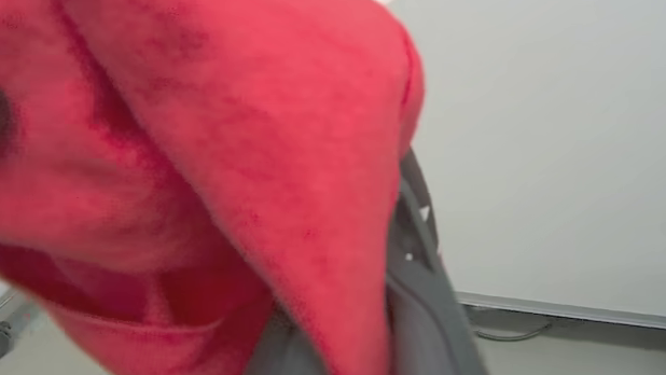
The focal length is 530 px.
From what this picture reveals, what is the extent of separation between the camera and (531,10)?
0.473 metres

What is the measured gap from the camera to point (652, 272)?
0.584 m

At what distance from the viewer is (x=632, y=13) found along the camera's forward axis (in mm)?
448

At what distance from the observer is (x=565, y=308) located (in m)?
0.647

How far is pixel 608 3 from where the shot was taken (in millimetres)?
449

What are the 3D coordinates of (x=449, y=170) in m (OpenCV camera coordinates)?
(0.131, -0.019, 0.587)

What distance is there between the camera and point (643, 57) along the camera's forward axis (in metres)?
0.464

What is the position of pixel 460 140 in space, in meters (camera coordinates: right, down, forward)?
(0.138, -0.051, 0.565)

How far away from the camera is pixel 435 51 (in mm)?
522

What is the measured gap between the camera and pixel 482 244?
2.064ft

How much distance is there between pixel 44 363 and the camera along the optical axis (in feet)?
2.476
